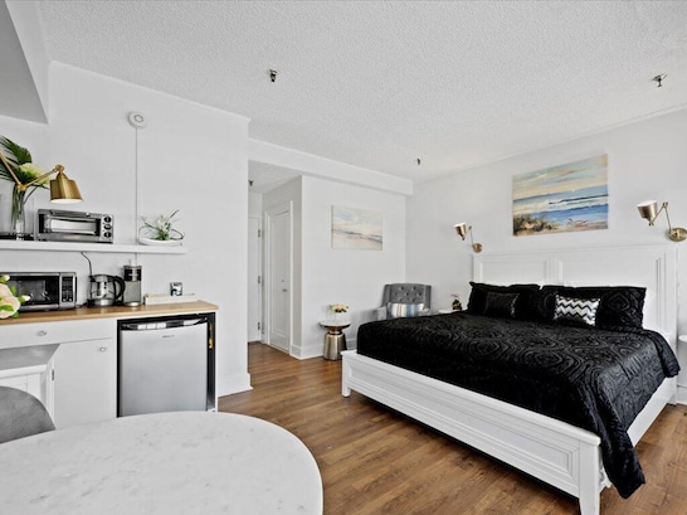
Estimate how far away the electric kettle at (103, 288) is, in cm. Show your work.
Opposite edges: (88, 290), (124, 290)
Real span ≈ 28.0 cm
Span in the image = 124 - 88 = 36 px
Focal length ≈ 340 px
Distance = focal length · real span / span in the image = 340 · 28.0 / 36 = 264.4 cm
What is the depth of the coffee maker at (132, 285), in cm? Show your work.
Opposite edges: (132, 264), (132, 305)
Real span ≈ 32.8 cm
Span in the image = 305 - 264 = 41 px
Distance = focal length · real span / span in the image = 340 · 32.8 / 41 = 272.0 cm
